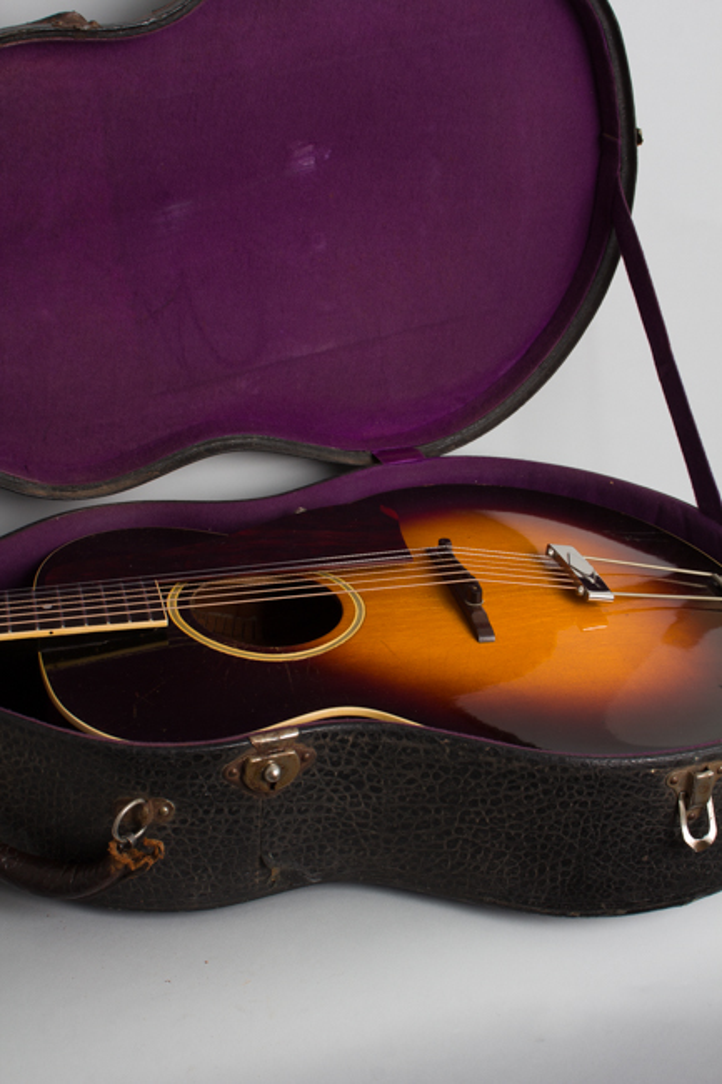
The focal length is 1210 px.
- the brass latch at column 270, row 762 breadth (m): 0.043
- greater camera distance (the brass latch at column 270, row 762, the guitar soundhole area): guitar soundhole area
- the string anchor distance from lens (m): 0.767
